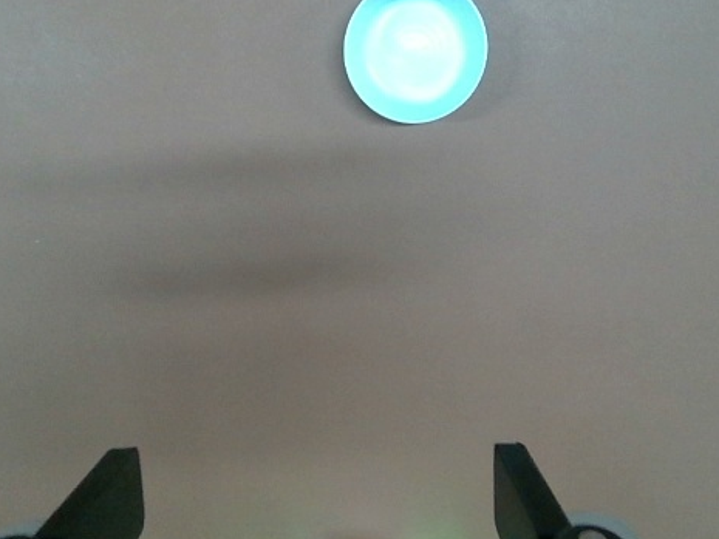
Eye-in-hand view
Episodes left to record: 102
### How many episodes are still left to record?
102 episodes

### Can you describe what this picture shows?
A light blue, bowl-like round object sits on a plain greyish-brown surface, with two dark gripper fingers reaching in from the bottom edge.

### distance camera the spot at 391,189
[centimetres]
The spot at 391,189 has a depth from the camera of 57.2 centimetres.

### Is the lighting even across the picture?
No, there are soft dark shadows on the surface and the inside of the round object is overexposed.

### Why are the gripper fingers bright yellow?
They aren't yellow; they're dark, nearly black.

